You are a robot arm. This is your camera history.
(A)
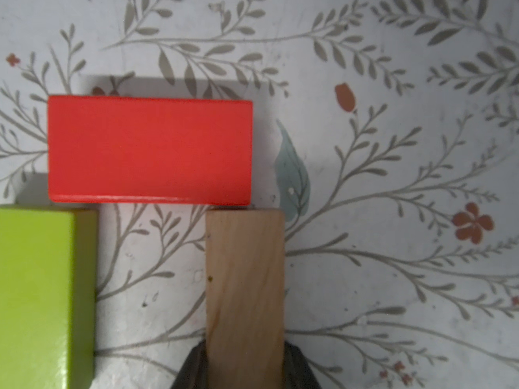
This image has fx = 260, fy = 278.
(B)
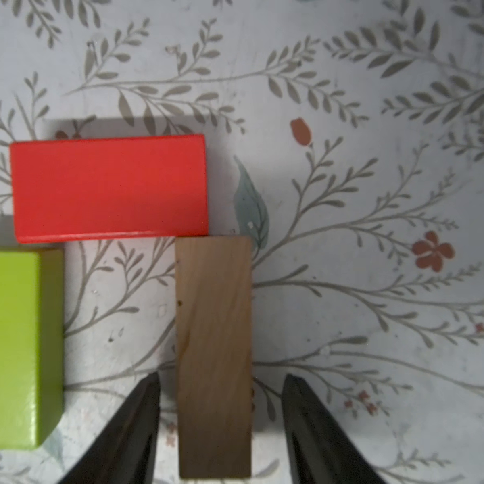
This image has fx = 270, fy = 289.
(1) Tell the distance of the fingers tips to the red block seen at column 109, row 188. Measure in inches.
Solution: Distance from the claw tips to the red block seen at column 109, row 188 is estimated at 2.9in.
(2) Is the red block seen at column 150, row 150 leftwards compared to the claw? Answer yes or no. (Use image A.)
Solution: Yes
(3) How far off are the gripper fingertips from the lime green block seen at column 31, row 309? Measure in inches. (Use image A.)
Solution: The separation between the fingertips and the lime green block seen at column 31, row 309 measures 2.8in.
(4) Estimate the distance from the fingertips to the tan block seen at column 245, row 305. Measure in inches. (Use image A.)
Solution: The separation between the fingertips and the tan block seen at column 245, row 305 measures 1.1in.
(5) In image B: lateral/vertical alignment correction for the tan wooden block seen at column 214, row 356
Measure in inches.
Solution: To face the tan wooden block seen at column 214, row 356 head-on, the hand should translate 0.2in left and 0.7in up.
